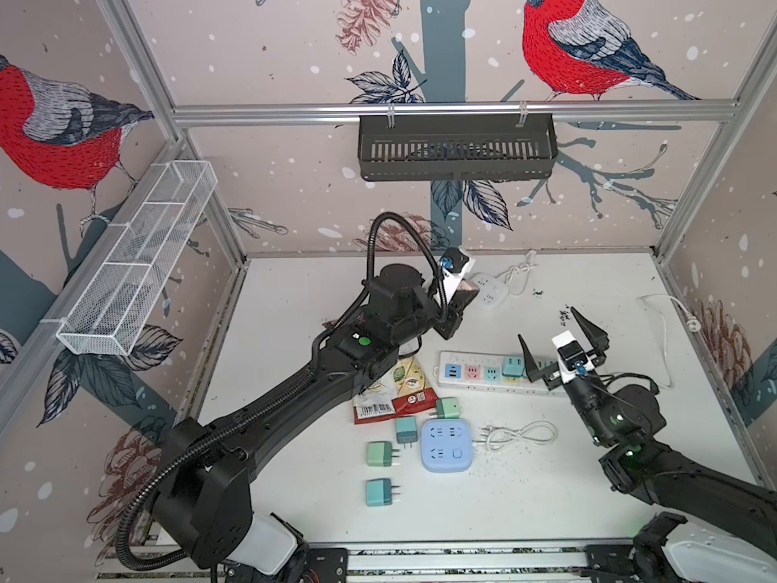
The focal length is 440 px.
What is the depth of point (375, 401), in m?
0.928
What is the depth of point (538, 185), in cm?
112.4
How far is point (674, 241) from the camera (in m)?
1.209
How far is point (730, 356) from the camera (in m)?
0.992
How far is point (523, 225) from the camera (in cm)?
121.8
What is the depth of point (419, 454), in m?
0.883
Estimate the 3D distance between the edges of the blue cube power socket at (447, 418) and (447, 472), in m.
0.101
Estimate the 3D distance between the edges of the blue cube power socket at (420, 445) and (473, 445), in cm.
10.6
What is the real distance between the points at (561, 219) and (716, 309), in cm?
42.3
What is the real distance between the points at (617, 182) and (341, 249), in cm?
75.5
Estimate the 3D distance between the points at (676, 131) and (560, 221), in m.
0.336
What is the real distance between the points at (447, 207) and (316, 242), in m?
0.382
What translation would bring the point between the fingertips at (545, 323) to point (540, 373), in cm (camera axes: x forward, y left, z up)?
-6.0, 2.4, -7.4
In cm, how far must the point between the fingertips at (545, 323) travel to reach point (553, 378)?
10.2
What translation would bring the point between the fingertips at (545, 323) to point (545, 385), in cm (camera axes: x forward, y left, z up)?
-5.6, 1.5, -9.4
